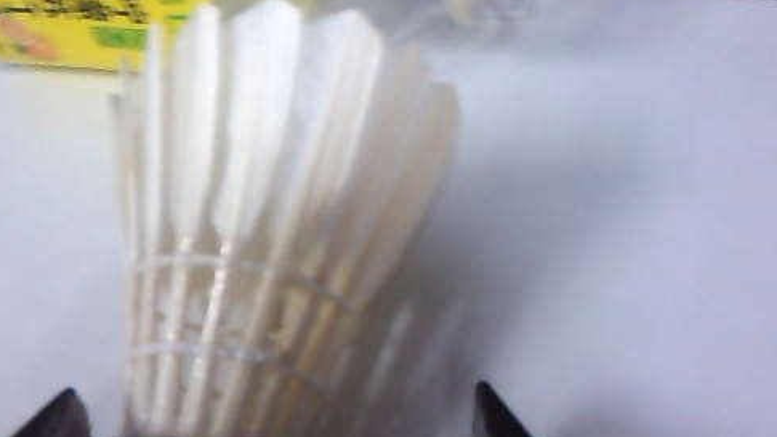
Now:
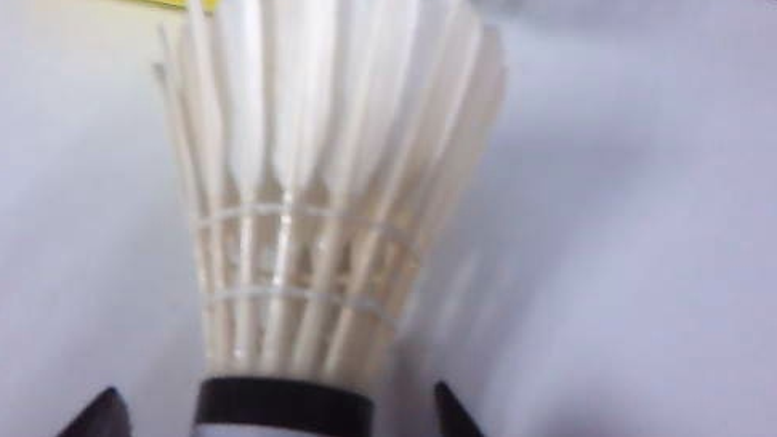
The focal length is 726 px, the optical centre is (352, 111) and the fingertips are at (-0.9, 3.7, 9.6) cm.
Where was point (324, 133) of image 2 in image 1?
[270, 180]
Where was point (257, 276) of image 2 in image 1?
[184, 330]
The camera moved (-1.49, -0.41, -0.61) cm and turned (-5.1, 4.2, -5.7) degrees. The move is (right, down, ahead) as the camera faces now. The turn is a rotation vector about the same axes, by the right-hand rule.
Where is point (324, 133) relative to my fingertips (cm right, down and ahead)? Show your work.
Match in image 1: (270, 180)
Lens distortion: small
Without the rotation = (270, 180) rotated by (5.1, -4.2, 5.7) degrees = (213, 104)
Disparity in x = 213 − 324 = -111 px
Pixels from centre = 213 − 352 = -139 px
Depth = (focal length × move right − pixels from centre × move ahead) ÷ disparity = (726 × (-1.49) − (-139) × (-0.61)) ÷ (-111) = (-1081.74 − 84.79) ÷ (-111) = -1166.53 ÷ (-111) = 10.5 cm
Right of the camera = (x − centre x) × depth ÷ focal length = (324 − 352) × 10.5 ÷ 726 = -0.4 cm
Down from the camera = (y − centre y) × depth ÷ focal length = (133 − 111) × 10.5 ÷ 726 = 0.3 cm
Offset = (right, down, depth) − fingertips = (-0.4, 0.3, 10.5) − (-0.9, 3.7, 9.6) = (0.5, -3.4, 0.9) cm
Is that point where the fingertips would close? no
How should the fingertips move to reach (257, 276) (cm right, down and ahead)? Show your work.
Match in image 1: (184, 330)
Lens distortion: small
Without the rotation = (184, 330) rotated by (5.1, -4.2, 5.7) degrees = (113, 245)
Disparity in x = 113 − 257 = -144 px
Pixels from centre = 113 − 352 = -239 px
Depth = (focal length × move right − pixels from centre × move ahead) ÷ disparity = (726 × (-1.49) − (-239) × (-0.61)) ÷ (-144) = (-1081.74 − 145.79) ÷ (-144) = -1227.53 ÷ (-144) = 8.5 cm
Right of the camera = (x − centre x) × depth ÷ focal length = (257 − 352) × 8.5 ÷ 726 = -1.1 cm
Down from the camera = (y − centre y) × depth ÷ focal length = (276 − 111) × 8.5 ÷ 726 = 1.9 cm
Offset = (right, down, depth) − fingertips = (-1.1, 1.9, 8.5) − (-0.9, 3.7, 9.6) = (-0.2, -1.8, -1.1) cm
Is that point where the fingertips would close? no
